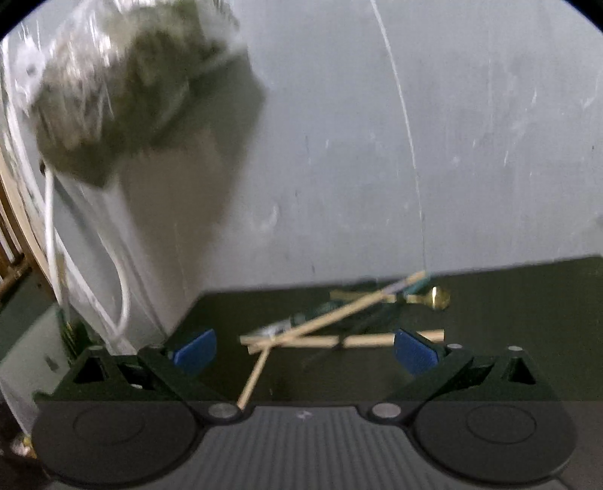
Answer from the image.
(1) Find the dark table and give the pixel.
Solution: (509, 339)
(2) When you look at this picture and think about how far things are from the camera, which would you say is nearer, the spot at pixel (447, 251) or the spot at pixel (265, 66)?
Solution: spot at pixel (265, 66)
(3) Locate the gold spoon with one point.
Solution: (439, 297)
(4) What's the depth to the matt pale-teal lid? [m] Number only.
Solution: can't see any matt pale-teal lid
